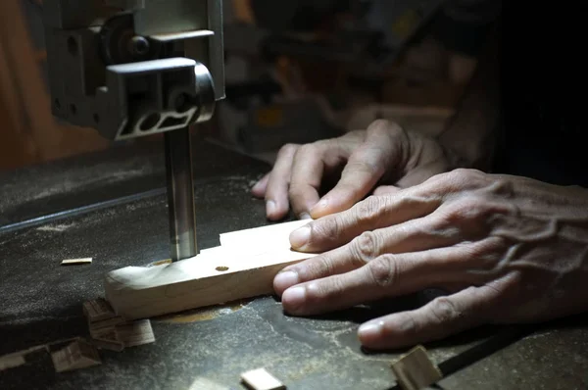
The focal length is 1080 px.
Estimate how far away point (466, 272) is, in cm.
52.3
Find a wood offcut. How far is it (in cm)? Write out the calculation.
Pixel: (207, 273)
Endpoints: (111, 303), (315, 254)
Size in pixels = √((315 − 111)² + (303 − 254)²) = 210 px
Real size ≈ 10.5 cm
Depth = focal length × real size ÷ size in pixels = 1080 × 10.5 ÷ 210 = 54.0 cm
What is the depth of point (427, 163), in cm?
67.4
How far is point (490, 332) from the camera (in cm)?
51.0
